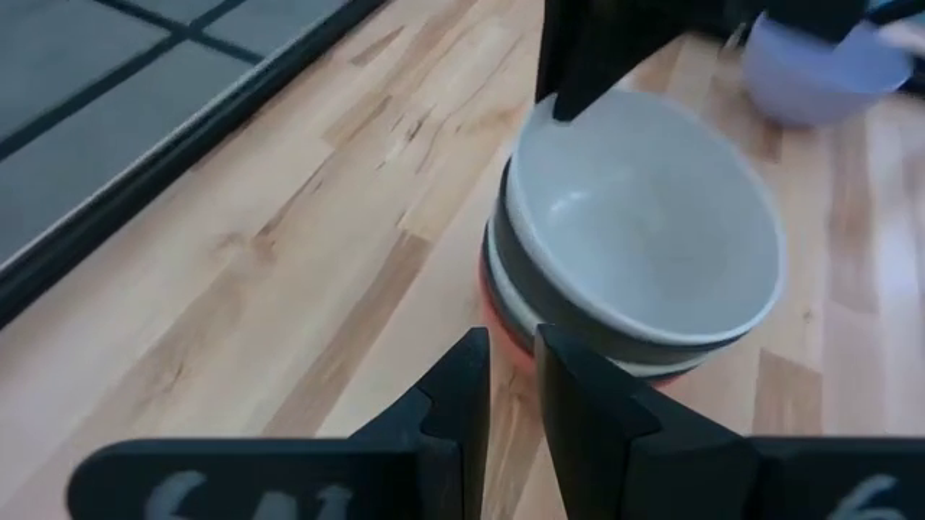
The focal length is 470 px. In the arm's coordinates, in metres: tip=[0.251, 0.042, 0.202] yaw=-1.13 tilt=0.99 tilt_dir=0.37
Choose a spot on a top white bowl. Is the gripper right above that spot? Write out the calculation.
Top white bowl: pixel (643, 217)
Spot straight below the gripper: (444, 507)
Offset right in the picture ~ 0.099 m
Offset up in the picture ~ 0.130 m
Picture right, in the arm's axes = (cos(yaw), sin(yaw)) = (cos(-1.13), sin(-1.13)) = (0.427, -0.904)
Picture up, in the arm's axes = (-sin(yaw), cos(yaw)) = (0.904, 0.427)
Move = offset right * picture right + offset up * picture up = 0.099 * (0.427, -0.904) + 0.130 * (0.904, 0.427) = (0.160, -0.034) m
New position = tip + move = (0.251, 0.042) + (0.160, -0.034) = (0.411, 0.008) m
Distance to move = sqrt(0.160**2 + (-0.034)**2) = 0.164 m
Lined up (within 0.02 m)? 0.164 >= 0.02, so no
